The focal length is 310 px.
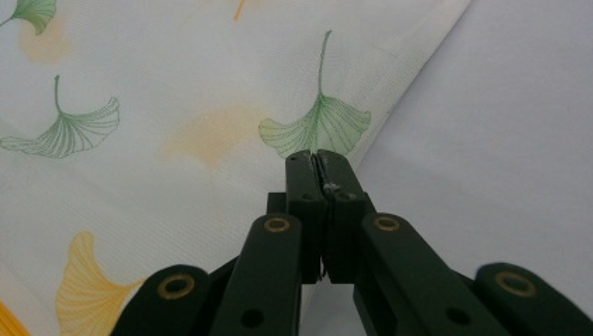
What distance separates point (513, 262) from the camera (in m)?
0.108

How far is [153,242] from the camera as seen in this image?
132 mm

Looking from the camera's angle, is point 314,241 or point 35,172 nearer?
point 314,241

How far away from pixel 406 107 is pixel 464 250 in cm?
6.3

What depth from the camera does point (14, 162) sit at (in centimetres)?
15.7

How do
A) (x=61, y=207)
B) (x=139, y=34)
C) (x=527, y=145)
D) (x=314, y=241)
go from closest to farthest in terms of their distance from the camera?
(x=314, y=241) → (x=527, y=145) → (x=61, y=207) → (x=139, y=34)

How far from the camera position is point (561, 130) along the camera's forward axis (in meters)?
0.120

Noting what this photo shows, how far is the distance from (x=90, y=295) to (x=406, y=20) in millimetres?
190

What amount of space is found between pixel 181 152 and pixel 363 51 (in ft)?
0.325

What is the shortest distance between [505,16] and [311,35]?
0.297ft

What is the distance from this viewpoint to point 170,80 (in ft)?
0.522

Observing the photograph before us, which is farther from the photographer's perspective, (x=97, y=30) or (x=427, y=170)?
(x=97, y=30)

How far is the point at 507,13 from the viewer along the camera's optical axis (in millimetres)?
141

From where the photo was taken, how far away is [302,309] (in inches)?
4.52

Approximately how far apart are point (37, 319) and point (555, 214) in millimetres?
211

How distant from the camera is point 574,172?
11.5 centimetres

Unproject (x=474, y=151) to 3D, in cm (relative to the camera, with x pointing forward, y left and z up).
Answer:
(12.3, -7.2, 0.7)

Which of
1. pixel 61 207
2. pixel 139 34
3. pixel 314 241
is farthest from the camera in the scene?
pixel 139 34

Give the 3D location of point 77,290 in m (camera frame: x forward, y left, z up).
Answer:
(0.130, 0.094, -0.053)

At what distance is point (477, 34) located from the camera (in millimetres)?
140

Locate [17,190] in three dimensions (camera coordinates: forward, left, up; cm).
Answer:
(15.2, 14.0, -1.1)

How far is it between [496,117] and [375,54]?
59 mm

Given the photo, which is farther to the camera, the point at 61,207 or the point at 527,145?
the point at 61,207
